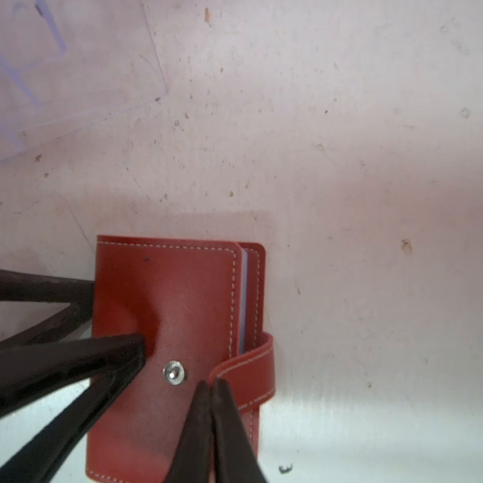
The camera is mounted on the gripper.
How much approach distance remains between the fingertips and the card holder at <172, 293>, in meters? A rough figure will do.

0.03 m

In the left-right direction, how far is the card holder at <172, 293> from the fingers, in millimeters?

14 mm to the left

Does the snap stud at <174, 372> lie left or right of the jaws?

left

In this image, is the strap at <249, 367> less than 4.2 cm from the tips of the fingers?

yes

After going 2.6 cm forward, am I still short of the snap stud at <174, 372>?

no

